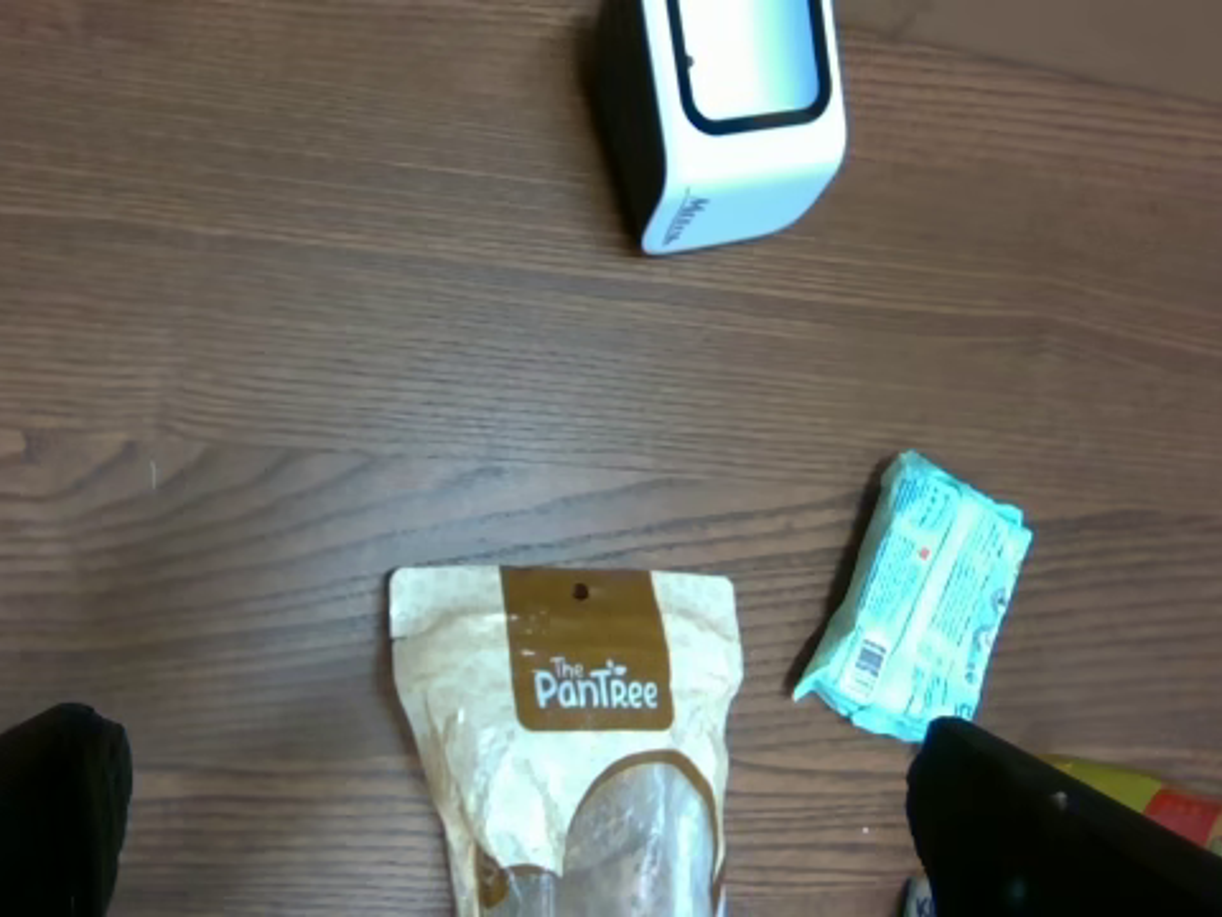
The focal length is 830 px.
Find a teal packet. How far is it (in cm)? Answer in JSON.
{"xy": [925, 594], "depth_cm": 36.5}
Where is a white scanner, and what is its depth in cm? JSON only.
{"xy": [719, 108], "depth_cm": 33.3}
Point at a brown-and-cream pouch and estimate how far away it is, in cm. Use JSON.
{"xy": [571, 701], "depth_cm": 31.0}
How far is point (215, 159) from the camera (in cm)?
35.2
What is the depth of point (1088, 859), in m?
0.068
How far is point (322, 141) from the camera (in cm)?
36.5
